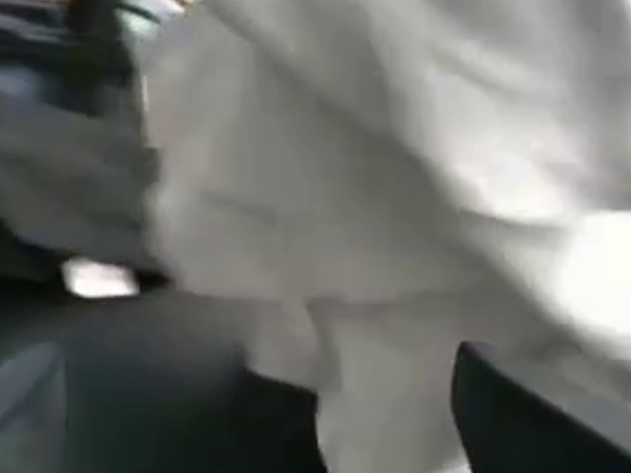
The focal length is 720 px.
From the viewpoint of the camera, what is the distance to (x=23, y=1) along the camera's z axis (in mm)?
584

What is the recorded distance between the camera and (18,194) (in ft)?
1.26

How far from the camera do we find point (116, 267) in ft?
1.37

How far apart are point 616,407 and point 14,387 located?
0.230 feet

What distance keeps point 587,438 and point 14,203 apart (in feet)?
1.17

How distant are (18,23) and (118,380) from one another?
0.34 metres

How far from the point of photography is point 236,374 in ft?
1.36

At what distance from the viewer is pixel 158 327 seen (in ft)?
1.37

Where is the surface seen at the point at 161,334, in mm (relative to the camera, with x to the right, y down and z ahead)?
(-91, 57, 414)

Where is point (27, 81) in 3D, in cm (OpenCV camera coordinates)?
(-22.4, -12.1, 53.8)

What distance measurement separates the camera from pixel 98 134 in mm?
481

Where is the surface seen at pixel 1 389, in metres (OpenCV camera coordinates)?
(-0.038, 0.018, 0.082)

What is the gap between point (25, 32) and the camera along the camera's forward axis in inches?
21.73

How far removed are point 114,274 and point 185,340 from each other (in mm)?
59

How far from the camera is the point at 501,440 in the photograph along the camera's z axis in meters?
0.10

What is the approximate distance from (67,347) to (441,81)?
282 millimetres

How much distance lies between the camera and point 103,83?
572 mm
